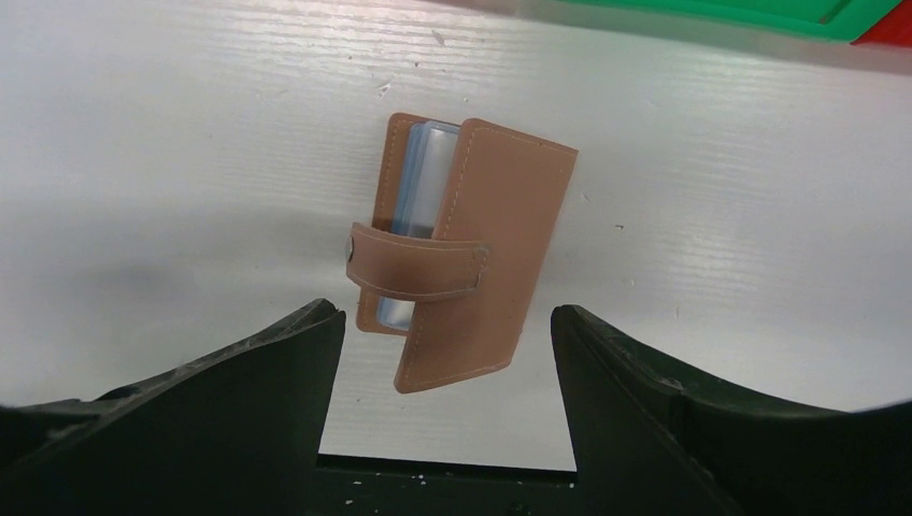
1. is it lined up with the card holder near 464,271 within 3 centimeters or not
Yes.
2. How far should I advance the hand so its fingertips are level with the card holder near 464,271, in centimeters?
2.9
